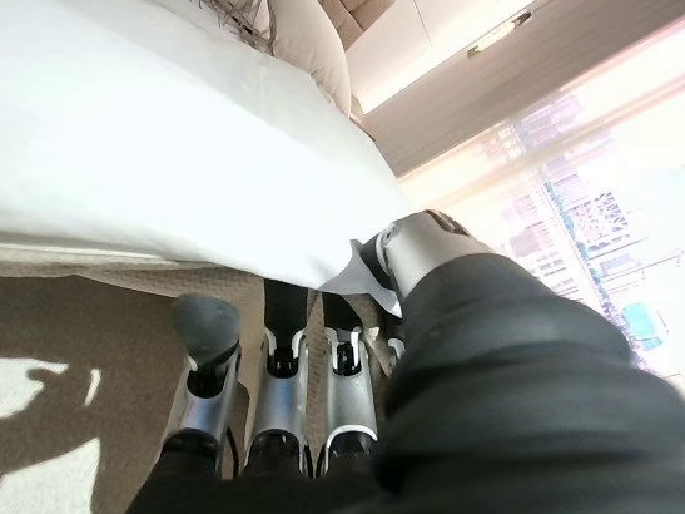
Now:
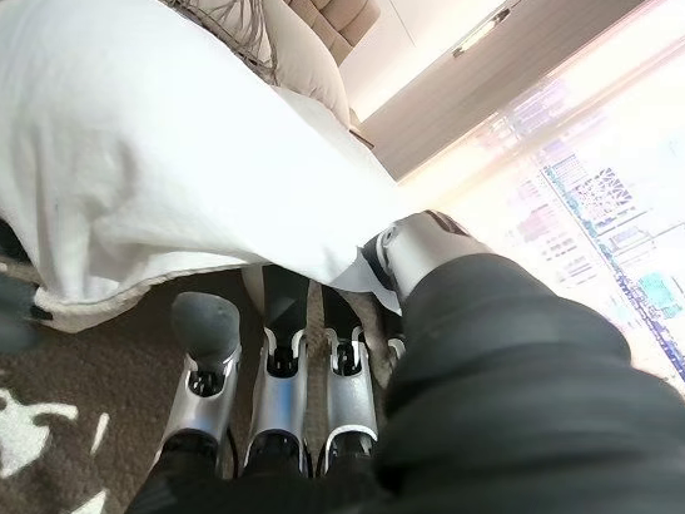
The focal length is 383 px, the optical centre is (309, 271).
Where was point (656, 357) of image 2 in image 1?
hidden
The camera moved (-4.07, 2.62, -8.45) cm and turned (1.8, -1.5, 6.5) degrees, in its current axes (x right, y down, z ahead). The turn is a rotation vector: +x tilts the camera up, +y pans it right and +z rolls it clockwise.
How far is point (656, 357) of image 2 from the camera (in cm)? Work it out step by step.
In image 1: hidden, so can't triangulate
Estimated depth ≈ 251.5 cm
